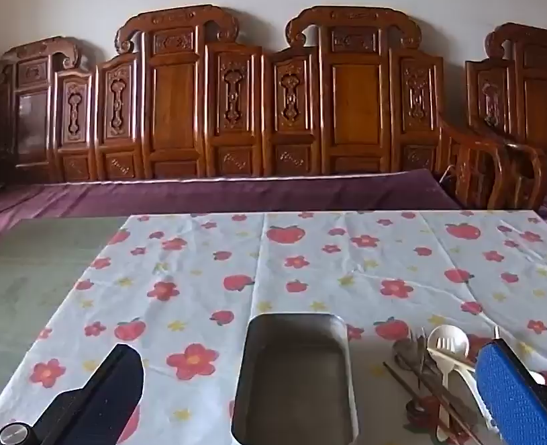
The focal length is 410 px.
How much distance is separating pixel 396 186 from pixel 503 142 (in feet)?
1.343

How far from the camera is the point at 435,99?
4.813ft

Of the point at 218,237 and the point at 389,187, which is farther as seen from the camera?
the point at 389,187

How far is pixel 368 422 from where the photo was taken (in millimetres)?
413

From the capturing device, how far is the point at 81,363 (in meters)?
0.511

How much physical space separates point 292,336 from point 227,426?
0.157 metres

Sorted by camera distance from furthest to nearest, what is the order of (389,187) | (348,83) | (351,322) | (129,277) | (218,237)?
(348,83), (389,187), (218,237), (129,277), (351,322)

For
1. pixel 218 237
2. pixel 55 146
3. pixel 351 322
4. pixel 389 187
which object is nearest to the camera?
pixel 351 322

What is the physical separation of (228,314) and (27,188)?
1.446 metres

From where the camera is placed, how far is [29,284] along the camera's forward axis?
70.2 cm

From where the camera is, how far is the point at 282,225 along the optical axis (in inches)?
35.06

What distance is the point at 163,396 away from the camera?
1.518ft

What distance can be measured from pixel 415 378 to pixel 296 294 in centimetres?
24.4

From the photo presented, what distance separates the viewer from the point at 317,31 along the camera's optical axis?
1.462 m

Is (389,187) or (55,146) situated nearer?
(389,187)

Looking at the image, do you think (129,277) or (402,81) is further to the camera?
(402,81)

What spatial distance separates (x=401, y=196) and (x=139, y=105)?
1.069 metres

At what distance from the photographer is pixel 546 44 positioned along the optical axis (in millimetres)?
1346

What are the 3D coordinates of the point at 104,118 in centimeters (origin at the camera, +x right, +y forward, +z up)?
(-71.2, 159.0, 43.1)

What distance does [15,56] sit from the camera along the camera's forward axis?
154.5 cm

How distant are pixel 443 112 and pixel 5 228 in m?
1.669

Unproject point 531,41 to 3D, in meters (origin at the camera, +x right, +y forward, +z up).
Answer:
(1.057, 1.353, 0.767)

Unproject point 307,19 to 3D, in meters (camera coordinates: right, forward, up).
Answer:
(0.118, 1.439, 0.772)
